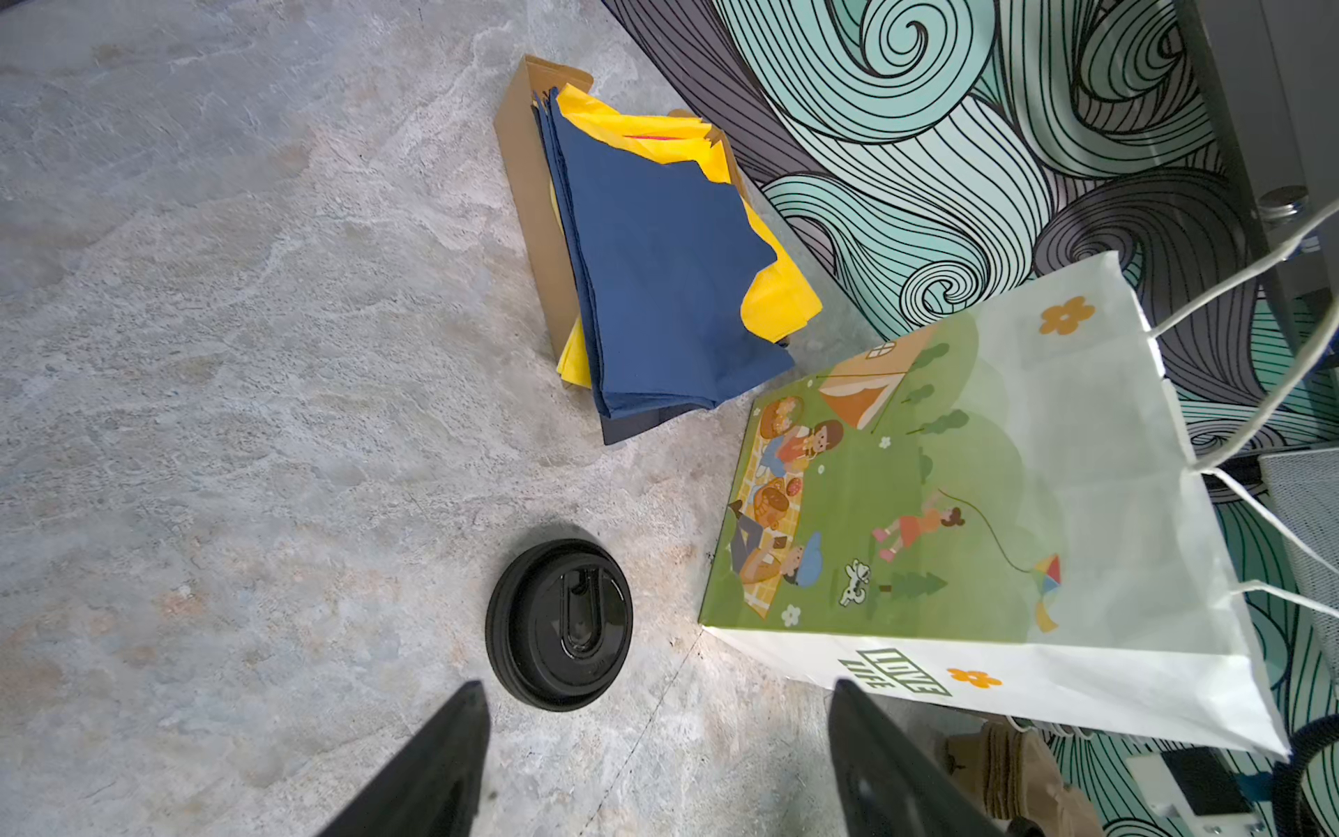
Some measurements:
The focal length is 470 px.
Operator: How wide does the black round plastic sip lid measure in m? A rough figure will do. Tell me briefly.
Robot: About 0.09 m, judging by the image.
